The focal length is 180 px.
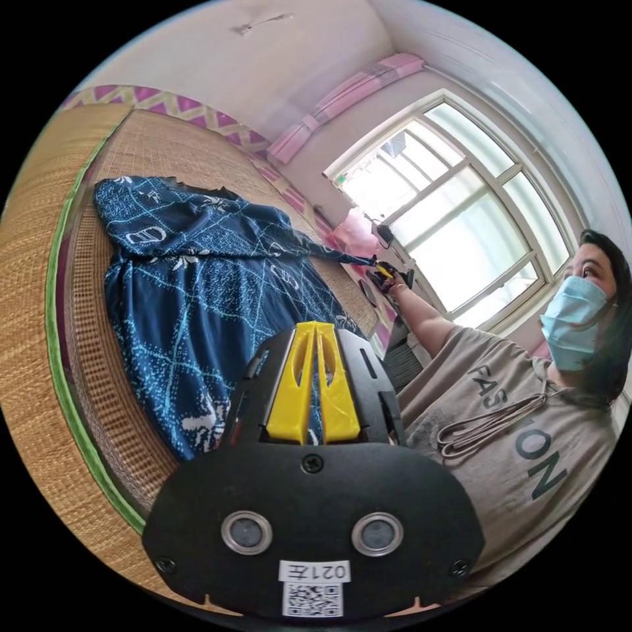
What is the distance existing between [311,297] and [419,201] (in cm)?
178.8

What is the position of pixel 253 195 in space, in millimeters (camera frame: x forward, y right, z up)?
(724, -307, 589)

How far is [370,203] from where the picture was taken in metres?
1.76

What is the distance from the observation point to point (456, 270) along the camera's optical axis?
1.59 metres

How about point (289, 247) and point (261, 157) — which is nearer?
point (289, 247)

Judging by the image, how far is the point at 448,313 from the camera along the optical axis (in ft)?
5.48

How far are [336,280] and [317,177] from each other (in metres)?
1.63

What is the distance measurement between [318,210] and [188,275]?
5.945 feet

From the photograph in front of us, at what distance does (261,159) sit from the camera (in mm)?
1595

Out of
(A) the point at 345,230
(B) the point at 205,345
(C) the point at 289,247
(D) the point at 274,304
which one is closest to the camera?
(B) the point at 205,345

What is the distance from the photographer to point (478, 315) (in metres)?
1.58

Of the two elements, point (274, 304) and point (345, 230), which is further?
point (345, 230)

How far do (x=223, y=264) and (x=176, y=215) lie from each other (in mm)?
184

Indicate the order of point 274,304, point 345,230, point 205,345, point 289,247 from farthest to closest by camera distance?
point 345,230 → point 289,247 → point 274,304 → point 205,345

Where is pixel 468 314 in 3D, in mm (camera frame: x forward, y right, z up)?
(1625, 1601, 87)

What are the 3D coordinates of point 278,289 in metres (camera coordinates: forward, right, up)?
(0.457, -0.102, 0.083)

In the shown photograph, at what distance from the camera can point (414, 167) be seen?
1.46 m

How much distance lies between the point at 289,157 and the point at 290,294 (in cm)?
225.4

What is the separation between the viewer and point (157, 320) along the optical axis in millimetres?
204

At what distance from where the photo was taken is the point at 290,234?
622 millimetres

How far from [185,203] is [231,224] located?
0.477ft

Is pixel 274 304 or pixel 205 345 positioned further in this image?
pixel 274 304

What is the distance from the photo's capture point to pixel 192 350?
225 mm
